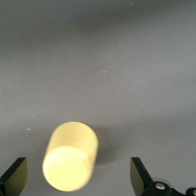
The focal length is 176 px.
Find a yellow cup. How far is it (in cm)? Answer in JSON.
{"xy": [71, 156], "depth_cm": 19.8}
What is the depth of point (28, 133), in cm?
28.1
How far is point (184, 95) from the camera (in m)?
0.282
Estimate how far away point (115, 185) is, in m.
0.296
